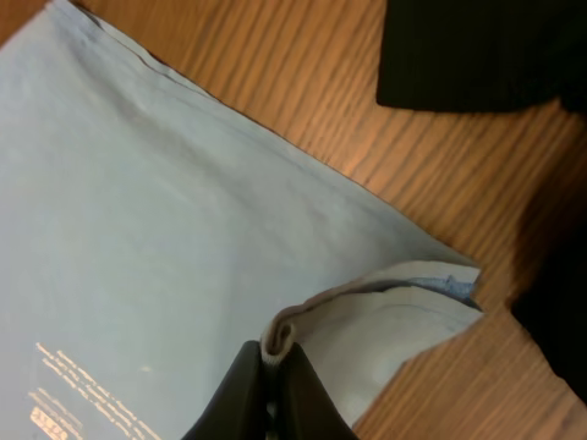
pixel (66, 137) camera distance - 0.29 m
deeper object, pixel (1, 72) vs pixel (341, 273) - Pixel (1, 72)
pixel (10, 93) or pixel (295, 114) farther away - Pixel (10, 93)
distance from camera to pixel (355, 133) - 0.23 m
